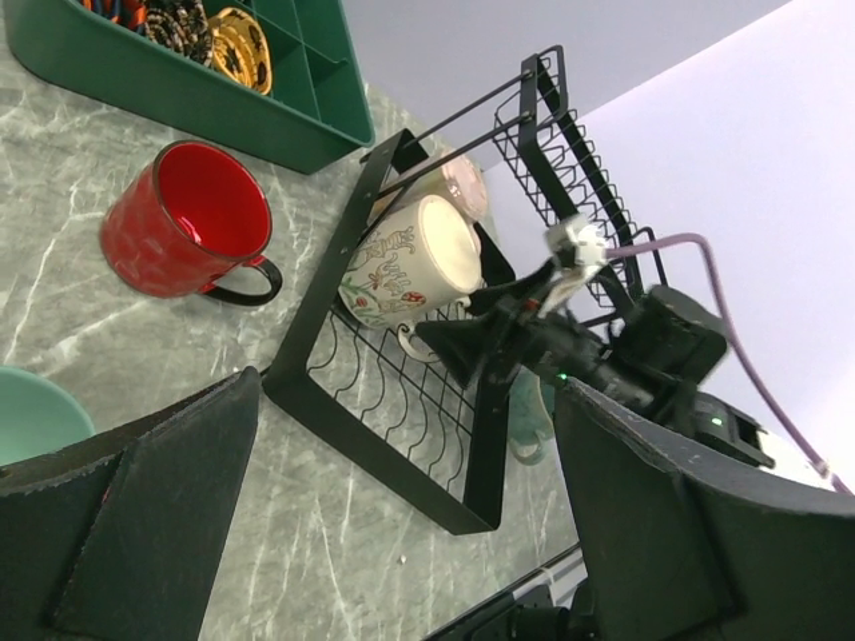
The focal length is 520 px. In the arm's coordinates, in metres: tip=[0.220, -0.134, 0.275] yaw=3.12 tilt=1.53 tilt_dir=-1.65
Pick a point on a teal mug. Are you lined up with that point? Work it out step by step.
Teal mug: at (43, 419)
Where the gripper would land if lowered vertically: (28, 522)
Error right in the picture ≈ -0.026 m (measured parallel to the ground, though from here the point appears right of the landing spot)
Error up in the picture ≈ 0.040 m
Picture right, in the arm's axes = (cos(yaw), sin(yaw)) = (cos(3.12), sin(3.12)) = (-1.000, 0.022)
Picture up, in the arm's axes = (-sin(yaw), cos(yaw)) = (-0.022, -1.000)
Move = error right * picture right + error up * picture up = -0.026 * (-1.000, 0.022) + 0.040 * (-0.022, -1.000) = (0.025, -0.041) m
Goal = tip + move = (0.220, -0.134) + (0.025, -0.041) = (0.245, -0.175) m
Length of the move = sqrt(0.025^2 + (-0.041)^2) = 0.048 m
Lined up (within 0.02 m)? 0.048 >= 0.02, so no
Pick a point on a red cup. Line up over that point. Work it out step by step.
Red cup: at (158, 227)
Where the gripper would land if lowered vertically: (28, 522)
Error right in the picture ≈ -0.022 m (measured parallel to the ground, though from here the point appears right of the landing spot)
Error up in the picture ≈ 0.163 m
Picture right, in the arm's axes = (cos(yaw), sin(yaw)) = (cos(3.12), sin(3.12)) = (-1.000, 0.022)
Picture up, in the arm's axes = (-sin(yaw), cos(yaw)) = (-0.022, -1.000)
Move = error right * picture right + error up * picture up = -0.022 * (-1.000, 0.022) + 0.163 * (-0.022, -1.000) = (0.018, -0.163) m
Goal = tip + move = (0.220, -0.134) + (0.018, -0.163) = (0.238, -0.297) m
Length of the move = sqrt(0.018^2 + (-0.163)^2) = 0.164 m
Lined up to begin with (within 0.02 m)? 0.164 >= 0.02, so no
